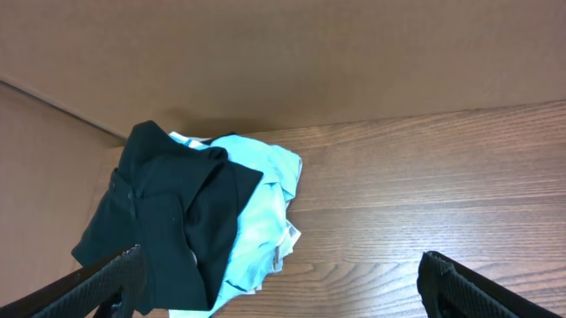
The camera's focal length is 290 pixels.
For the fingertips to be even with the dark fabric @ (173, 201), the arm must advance nineteen centimetres.
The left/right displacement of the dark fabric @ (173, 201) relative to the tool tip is twelve centimetres left.
